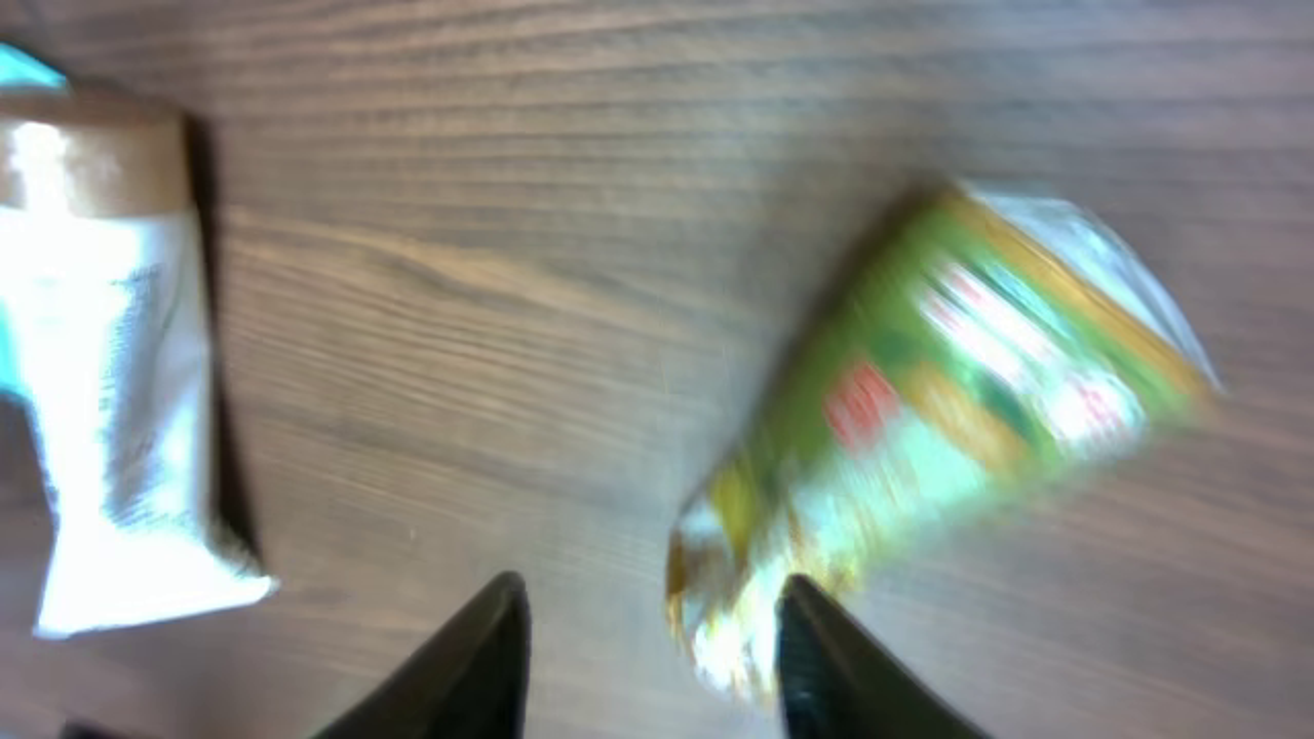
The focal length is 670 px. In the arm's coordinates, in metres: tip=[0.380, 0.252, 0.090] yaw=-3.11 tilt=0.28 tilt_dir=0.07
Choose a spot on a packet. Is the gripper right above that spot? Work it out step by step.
Packet: pixel (1000, 358)
Spot straight below the gripper: (752, 346)
Offset right in the picture ~ 0.049 m
Offset up in the picture ~ 0.024 m
Picture right, in the arm's axes = (cos(yaw), sin(yaw)) = (cos(-3.11), sin(-3.11)) = (-1.000, -0.032)
Picture up, in the arm's axes = (-sin(yaw), cos(yaw)) = (0.032, -1.000)
Move = offset right * picture right + offset up * picture up = 0.049 * (-1.000, -0.032) + 0.024 * (0.032, -1.000) = (-0.048, -0.026) m
Goal = tip + move = (0.380, 0.252) + (-0.048, -0.026) = (0.332, 0.226) m
Distance to move = sqrt((-0.048)**2 + (-0.026)**2) = 0.055 m
Lined up (within 0.02 m)? 0.055 >= 0.02, so no
